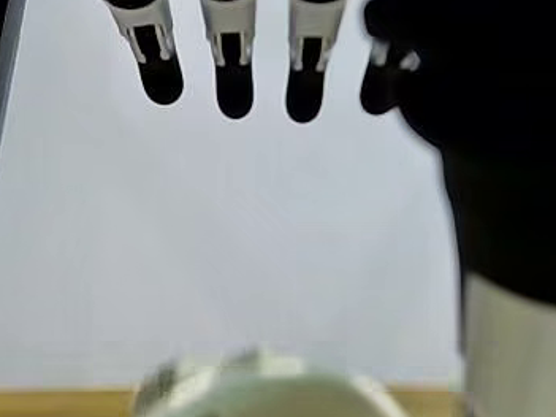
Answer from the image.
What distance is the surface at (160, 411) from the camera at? I'd say 0.147 metres.
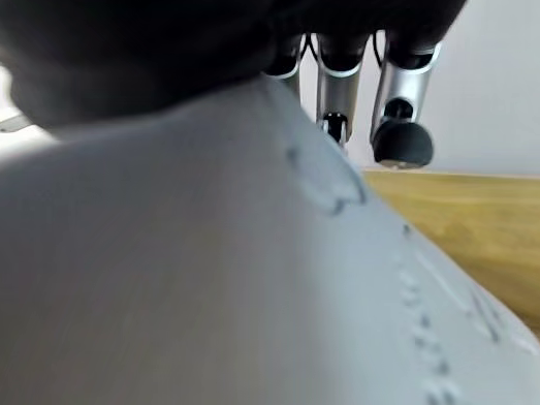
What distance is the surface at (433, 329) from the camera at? I'd say 0.063 metres.
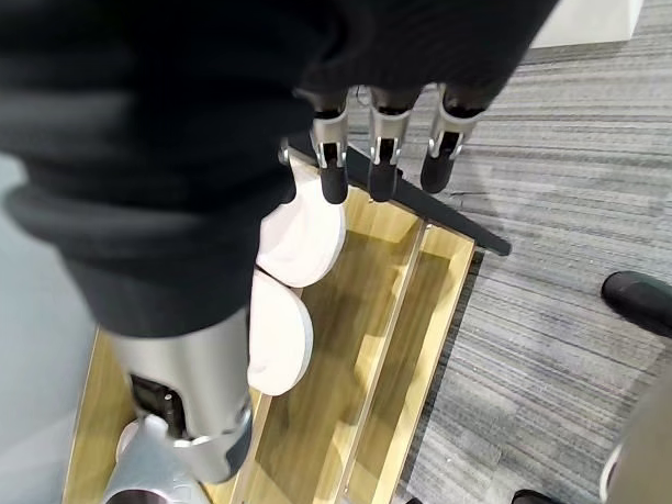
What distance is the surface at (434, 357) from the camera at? I'd say 0.592 metres.
